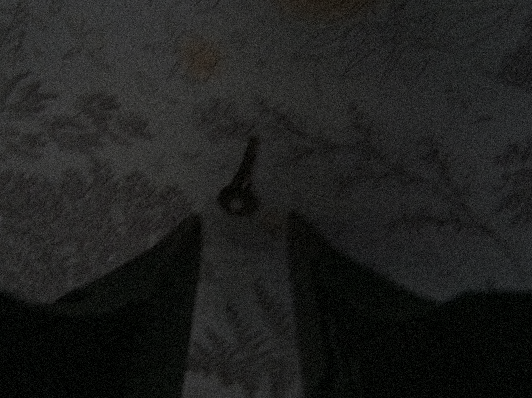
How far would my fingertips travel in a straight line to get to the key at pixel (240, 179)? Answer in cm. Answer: 1.7cm
